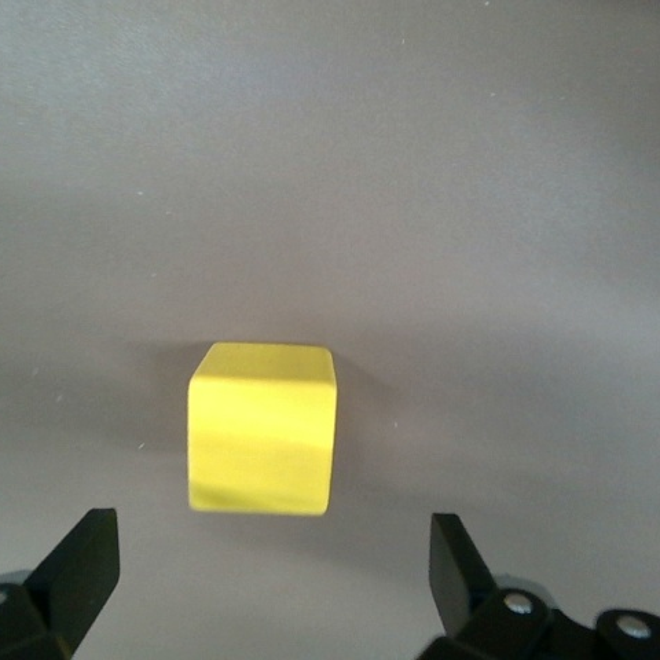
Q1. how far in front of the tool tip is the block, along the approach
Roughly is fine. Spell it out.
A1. Seventeen millimetres.

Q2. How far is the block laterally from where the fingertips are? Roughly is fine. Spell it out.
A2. Left six millimetres.

